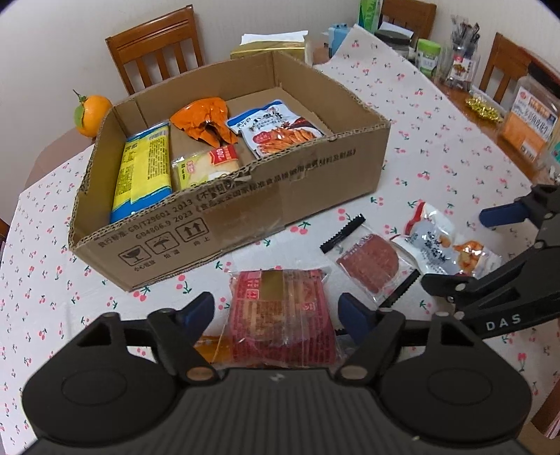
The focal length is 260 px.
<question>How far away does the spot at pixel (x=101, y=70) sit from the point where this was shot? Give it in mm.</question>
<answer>773mm or so.</answer>
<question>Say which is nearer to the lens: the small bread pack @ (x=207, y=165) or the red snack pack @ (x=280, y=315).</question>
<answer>The red snack pack.</answer>
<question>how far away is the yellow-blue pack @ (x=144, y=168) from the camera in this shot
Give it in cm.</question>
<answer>It's roughly 23.8cm from the lens.</answer>
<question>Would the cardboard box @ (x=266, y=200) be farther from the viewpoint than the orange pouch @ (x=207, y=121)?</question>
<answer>No</answer>
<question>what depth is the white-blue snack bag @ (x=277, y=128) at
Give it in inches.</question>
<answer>Somewhere near 10.1in.</answer>
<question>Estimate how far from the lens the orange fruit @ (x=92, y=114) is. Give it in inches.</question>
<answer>Roughly 13.1in.</answer>
